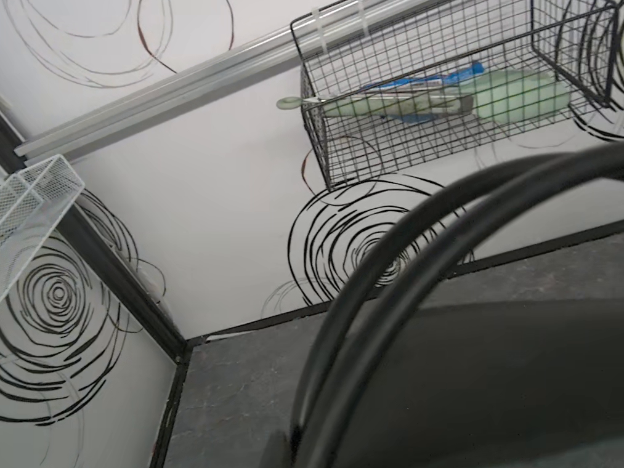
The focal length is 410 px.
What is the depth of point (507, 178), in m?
0.08
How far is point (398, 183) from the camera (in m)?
0.64
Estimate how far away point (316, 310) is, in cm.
75.7
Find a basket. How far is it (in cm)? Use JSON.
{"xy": [496, 82], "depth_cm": 38.0}
